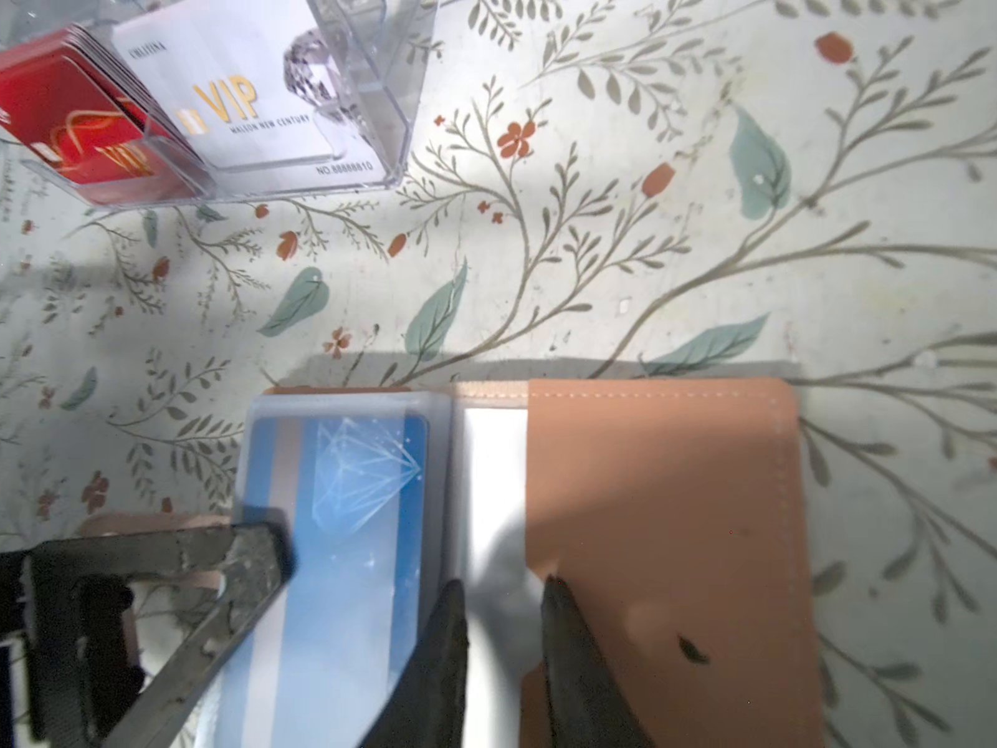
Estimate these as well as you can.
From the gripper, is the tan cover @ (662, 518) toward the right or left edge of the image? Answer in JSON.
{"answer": "right"}
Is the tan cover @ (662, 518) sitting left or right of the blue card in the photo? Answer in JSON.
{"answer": "right"}
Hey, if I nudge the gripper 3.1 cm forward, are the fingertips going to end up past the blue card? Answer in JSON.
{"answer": true}
